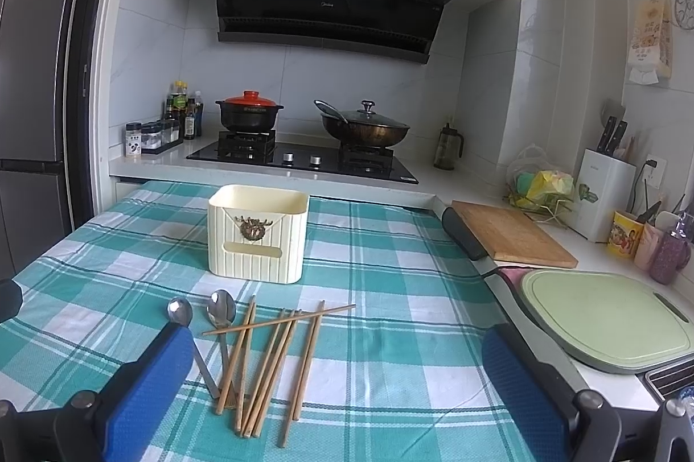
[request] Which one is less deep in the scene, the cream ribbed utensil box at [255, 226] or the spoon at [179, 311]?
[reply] spoon
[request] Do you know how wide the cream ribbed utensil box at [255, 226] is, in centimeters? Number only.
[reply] 15.8
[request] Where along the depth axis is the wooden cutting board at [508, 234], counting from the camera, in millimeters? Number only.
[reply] 708
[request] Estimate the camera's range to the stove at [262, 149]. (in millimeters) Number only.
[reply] 1193
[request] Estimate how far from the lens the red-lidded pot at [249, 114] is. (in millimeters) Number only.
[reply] 1148
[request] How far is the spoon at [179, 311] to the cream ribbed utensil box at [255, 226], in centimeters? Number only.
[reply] 17.6
